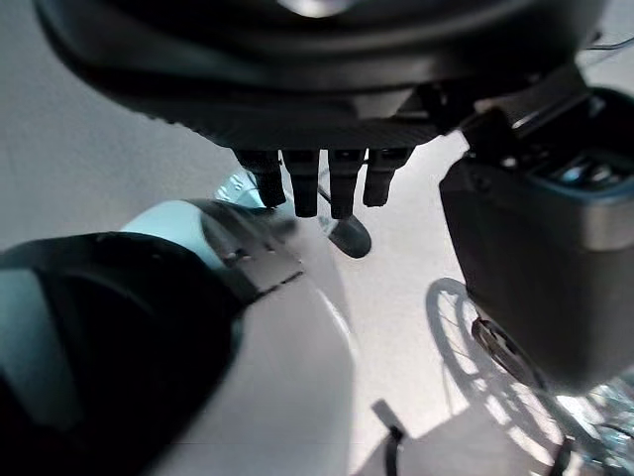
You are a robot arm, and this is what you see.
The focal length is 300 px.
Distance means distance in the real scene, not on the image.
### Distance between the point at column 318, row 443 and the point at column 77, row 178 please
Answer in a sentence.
Between the point at column 318, row 443 and the point at column 77, row 178, the distance is 796 millimetres.

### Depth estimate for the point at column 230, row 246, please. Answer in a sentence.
In camera coordinates, the point at column 230, row 246 has a depth of 105 millimetres.

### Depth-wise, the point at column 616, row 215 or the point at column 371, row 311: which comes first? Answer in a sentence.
Comparing how far the point at column 616, row 215 and the point at column 371, row 311 are from the camera, the nearer is the point at column 616, row 215.

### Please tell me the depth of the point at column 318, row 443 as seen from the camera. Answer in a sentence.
From the lens, the point at column 318, row 443 is about 100 millimetres away.

